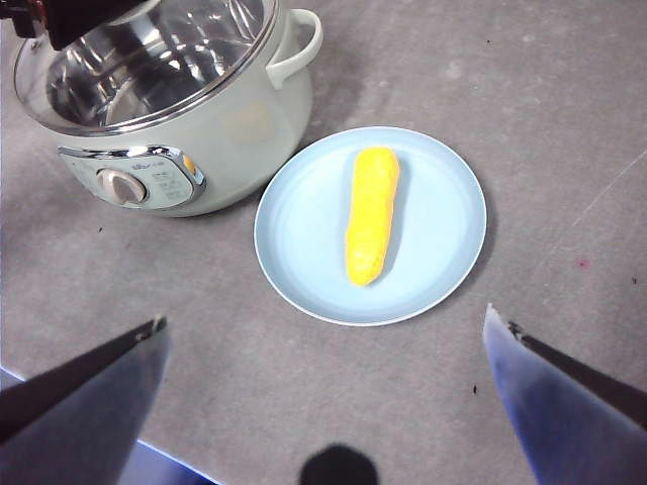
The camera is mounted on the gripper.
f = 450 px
**Question:** Sweeping your eyes left to right across the picture, which one do you see second, the corn or the steamer?
**Answer:** The corn

**Question:** From the camera's view, which of right or left makes the statement 'the corn lies to the ___ of the steamer' untrue?
**Answer:** Left

